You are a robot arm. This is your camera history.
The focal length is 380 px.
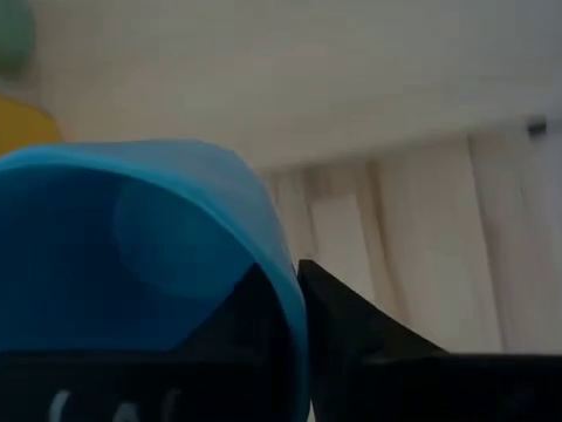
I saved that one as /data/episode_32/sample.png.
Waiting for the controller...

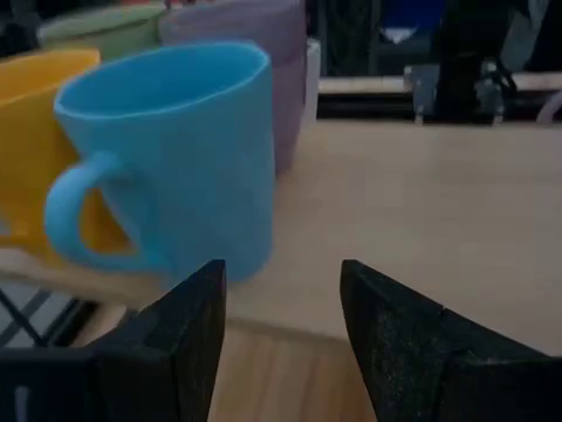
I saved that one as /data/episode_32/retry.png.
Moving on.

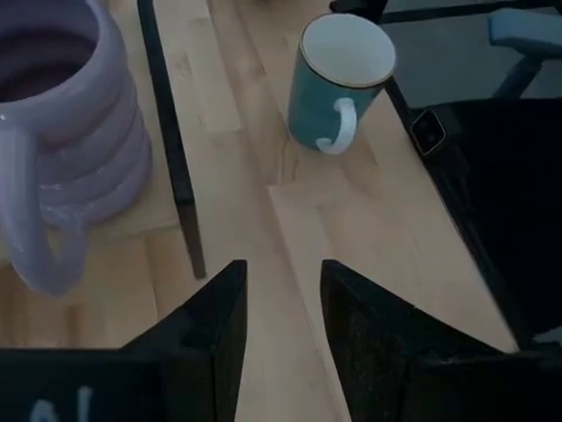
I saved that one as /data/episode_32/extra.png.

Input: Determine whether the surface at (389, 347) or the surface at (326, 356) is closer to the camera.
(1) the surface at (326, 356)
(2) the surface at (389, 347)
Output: 2
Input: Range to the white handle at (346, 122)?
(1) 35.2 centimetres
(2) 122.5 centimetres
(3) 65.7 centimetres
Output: 1
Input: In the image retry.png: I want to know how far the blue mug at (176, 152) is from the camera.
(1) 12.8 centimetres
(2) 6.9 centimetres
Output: 1
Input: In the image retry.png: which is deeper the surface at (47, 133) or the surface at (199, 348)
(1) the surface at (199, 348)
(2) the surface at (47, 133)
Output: 2
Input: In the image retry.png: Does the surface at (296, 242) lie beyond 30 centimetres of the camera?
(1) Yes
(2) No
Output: 2
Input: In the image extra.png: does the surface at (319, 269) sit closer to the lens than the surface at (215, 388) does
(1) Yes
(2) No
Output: 2
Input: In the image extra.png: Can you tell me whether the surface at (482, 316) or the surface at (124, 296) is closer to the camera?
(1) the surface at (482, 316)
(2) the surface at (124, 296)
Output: 2
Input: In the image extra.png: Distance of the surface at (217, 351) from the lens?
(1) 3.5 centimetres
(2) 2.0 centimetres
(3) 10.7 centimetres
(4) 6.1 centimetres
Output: 4
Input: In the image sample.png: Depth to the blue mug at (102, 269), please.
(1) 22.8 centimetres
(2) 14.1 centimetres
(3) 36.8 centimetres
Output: 2
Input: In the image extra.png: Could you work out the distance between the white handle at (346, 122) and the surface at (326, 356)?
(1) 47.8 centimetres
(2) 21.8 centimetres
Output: 2
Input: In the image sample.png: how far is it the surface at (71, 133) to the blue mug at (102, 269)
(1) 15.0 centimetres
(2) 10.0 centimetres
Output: 1
